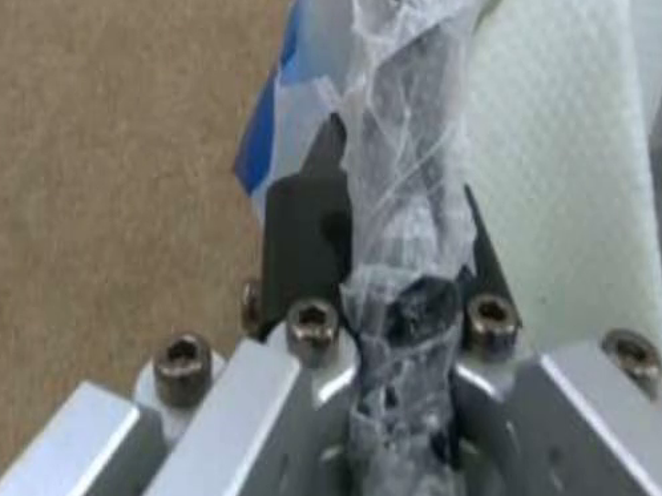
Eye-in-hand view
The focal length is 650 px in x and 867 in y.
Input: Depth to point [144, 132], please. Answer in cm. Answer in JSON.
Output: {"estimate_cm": 43.9}
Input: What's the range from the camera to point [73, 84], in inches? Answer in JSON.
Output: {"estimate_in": 17.1}
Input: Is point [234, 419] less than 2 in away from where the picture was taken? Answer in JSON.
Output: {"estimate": false}
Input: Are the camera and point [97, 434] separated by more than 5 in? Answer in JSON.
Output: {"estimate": false}
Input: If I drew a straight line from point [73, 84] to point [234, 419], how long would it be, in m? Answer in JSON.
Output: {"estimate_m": 0.401}
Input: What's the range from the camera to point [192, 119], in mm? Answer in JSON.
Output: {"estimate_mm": 451}
